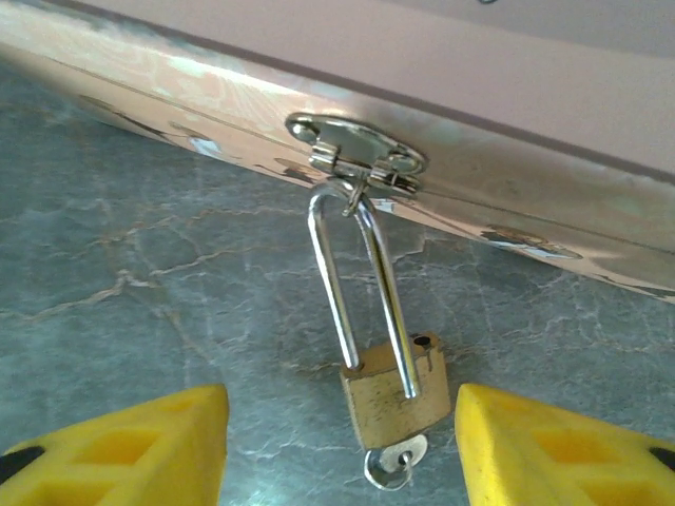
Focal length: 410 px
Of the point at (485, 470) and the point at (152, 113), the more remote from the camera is the point at (152, 113).
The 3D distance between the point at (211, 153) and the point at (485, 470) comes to 11.7 cm.
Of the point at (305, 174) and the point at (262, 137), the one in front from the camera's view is the point at (262, 137).
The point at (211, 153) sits 13.6 cm from the camera.
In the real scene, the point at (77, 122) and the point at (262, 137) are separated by 10.9 cm, point to point.
